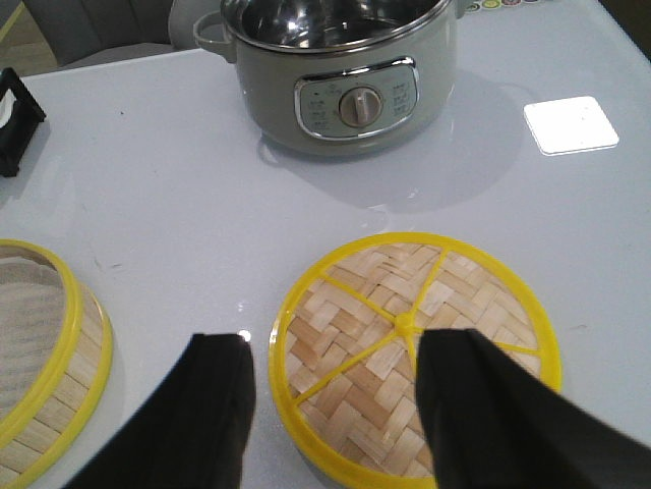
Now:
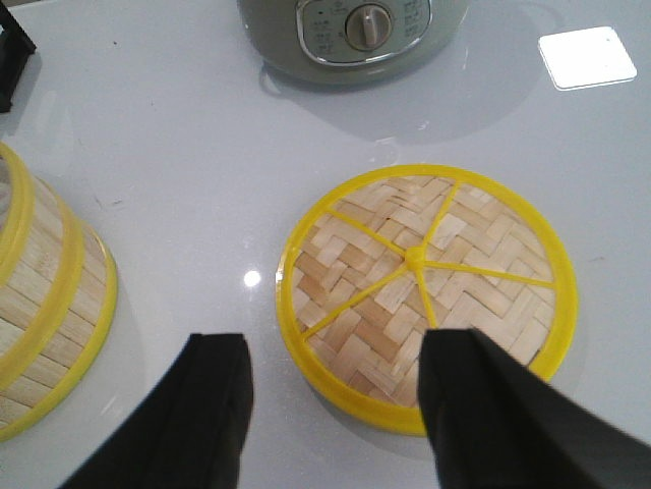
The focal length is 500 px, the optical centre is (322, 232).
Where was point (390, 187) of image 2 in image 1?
[380, 254]
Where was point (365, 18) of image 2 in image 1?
[357, 99]
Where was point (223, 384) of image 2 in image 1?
on the gripper
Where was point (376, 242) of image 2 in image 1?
[368, 308]
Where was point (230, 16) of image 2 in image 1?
[231, 91]
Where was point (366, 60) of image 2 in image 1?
[358, 135]
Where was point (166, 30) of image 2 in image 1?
[171, 102]
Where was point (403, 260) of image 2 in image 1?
[393, 326]
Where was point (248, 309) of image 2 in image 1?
hidden
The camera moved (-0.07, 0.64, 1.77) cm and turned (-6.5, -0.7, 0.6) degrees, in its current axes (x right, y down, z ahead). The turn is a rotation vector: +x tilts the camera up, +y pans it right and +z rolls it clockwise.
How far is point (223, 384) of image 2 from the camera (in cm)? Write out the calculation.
In image 1: it moves with the camera, so can't triangulate
Depth by eye ≈ 9.0 cm
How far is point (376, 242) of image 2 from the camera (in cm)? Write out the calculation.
In image 1: (368, 308)
Lens distortion: small
Without the rotation = (368, 308) rotated by (6.5, 0.7, -0.6) degrees = (374, 250)
Shift in y = 250 − 242 = 8 px, too small to triangulate
Depth by eye ≈ 38.6 cm
